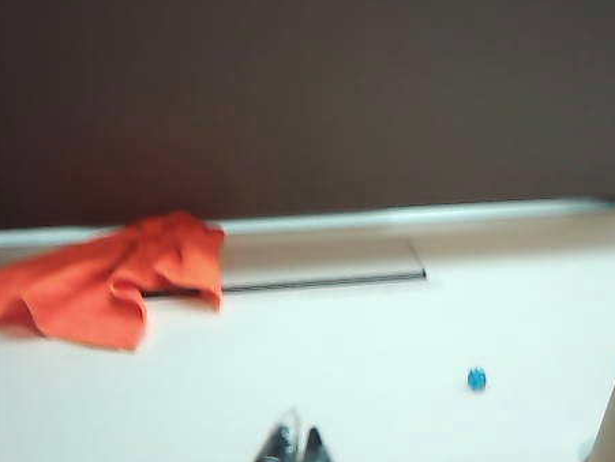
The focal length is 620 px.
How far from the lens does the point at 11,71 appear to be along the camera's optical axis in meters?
0.631

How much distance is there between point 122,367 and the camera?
53.3 cm

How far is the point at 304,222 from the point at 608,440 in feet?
1.511

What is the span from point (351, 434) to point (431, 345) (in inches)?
5.01

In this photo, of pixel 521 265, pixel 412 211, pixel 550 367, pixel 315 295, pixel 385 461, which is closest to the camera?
pixel 385 461

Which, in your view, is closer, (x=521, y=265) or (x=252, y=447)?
(x=252, y=447)

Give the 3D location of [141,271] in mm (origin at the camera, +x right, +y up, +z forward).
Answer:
(-165, -40, 634)

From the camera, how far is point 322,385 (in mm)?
503

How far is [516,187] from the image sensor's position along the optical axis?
74.9 centimetres

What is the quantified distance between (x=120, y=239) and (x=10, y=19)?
0.239 m

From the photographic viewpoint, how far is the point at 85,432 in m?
0.467

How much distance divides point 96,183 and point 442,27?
41.2 cm

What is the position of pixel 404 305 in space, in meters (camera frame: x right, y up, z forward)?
(0.095, -0.073, 0.603)

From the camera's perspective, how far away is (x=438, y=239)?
2.393 ft

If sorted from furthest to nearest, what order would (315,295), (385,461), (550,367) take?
(315,295) → (550,367) → (385,461)

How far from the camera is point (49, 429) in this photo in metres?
0.472

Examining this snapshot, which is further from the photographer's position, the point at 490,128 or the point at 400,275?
the point at 490,128

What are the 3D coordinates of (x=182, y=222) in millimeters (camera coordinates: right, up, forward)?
(-139, 9, 703)

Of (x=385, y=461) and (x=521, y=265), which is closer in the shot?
(x=385, y=461)

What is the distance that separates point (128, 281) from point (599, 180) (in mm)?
567

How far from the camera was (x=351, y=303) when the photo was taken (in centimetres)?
60.8

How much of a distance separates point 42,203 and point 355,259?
0.348 meters

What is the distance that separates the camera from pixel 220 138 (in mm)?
684
